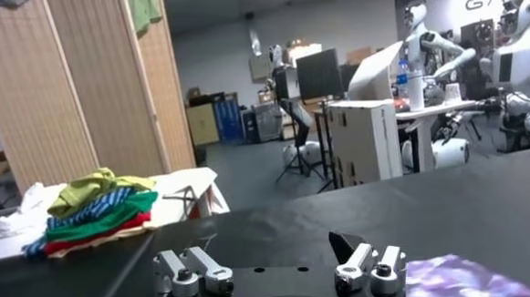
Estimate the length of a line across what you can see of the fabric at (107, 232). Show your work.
Actual span ≈ 22.8 cm
Opposite edges: (45, 253), (149, 219)
Span in pixels = √((149 − 45)² + (253 − 219)²) = 109 px
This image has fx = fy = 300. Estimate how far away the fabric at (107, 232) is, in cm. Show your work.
Depth = focal length × actual span / span in pixels = 300 × 22.8 / 109 = 62.8 cm
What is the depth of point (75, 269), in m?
0.57
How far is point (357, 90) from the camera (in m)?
2.83
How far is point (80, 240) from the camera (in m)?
0.65
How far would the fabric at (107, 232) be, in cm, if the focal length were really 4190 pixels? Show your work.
Depth = focal length × actual span / span in pixels = 4190 × 22.8 / 109 = 876.4 cm
